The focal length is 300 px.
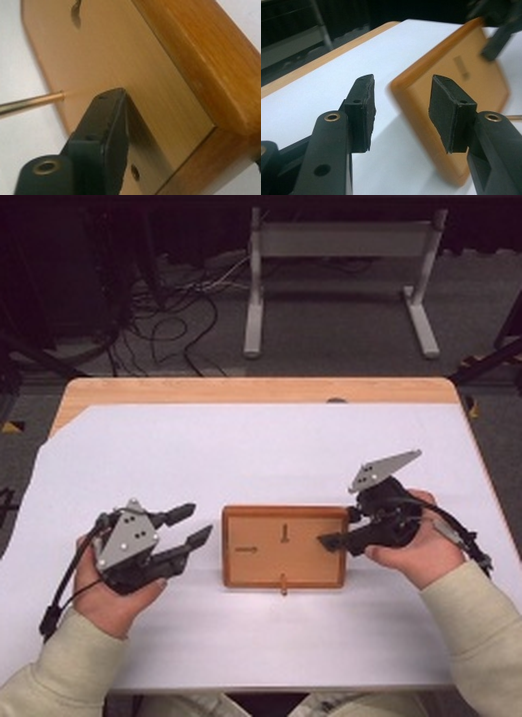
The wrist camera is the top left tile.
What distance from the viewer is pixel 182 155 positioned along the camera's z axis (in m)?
0.073

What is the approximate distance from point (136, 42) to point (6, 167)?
0.150m

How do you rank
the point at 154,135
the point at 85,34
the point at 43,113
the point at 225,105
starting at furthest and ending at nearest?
the point at 43,113
the point at 85,34
the point at 154,135
the point at 225,105

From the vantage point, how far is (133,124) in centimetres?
9.1

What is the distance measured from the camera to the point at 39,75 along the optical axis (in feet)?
0.710

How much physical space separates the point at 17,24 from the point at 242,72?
0.214 metres

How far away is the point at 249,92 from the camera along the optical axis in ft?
0.191

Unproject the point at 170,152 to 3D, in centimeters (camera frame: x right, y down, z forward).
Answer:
(1.1, 1.4, 7.7)

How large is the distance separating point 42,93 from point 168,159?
0.148m

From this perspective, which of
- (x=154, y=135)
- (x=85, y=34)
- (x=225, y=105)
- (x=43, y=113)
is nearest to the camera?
(x=225, y=105)

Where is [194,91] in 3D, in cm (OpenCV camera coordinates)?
(1.4, -0.1, 6.4)

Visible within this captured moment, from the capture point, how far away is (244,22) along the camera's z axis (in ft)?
0.644

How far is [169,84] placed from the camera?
0.071 m

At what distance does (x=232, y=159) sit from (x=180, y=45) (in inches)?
1.06

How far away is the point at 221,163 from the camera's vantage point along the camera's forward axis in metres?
0.065

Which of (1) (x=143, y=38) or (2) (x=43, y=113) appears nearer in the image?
(1) (x=143, y=38)

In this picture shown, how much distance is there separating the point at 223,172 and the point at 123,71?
0.135ft

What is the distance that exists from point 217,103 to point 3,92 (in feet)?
0.618

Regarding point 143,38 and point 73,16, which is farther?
point 73,16

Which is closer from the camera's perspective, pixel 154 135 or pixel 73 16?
pixel 154 135

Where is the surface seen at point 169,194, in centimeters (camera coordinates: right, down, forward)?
(1.1, 2.7, 8.5)

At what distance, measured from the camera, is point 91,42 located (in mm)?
108

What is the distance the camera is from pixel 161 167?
0.084 m
